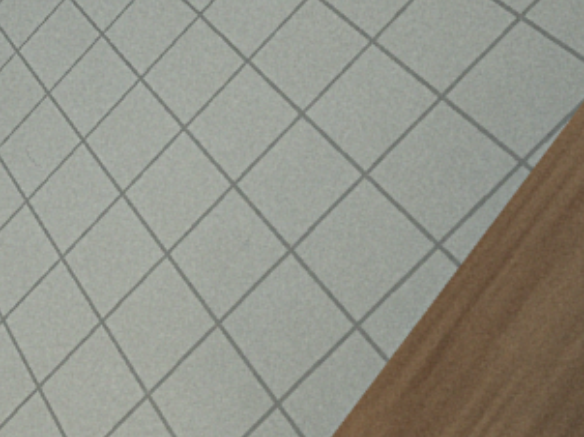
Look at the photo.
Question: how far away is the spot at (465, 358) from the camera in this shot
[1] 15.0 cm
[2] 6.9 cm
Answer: 1

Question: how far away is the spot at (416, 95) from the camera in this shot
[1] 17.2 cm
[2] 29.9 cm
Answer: 1

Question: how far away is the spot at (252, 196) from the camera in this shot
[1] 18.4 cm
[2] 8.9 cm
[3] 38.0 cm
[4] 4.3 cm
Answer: 1

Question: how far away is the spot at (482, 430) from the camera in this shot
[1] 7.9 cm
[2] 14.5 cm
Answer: 2

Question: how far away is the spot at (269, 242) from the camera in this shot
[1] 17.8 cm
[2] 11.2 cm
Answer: 1

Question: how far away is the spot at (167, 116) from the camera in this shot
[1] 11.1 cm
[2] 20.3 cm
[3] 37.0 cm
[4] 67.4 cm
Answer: 2

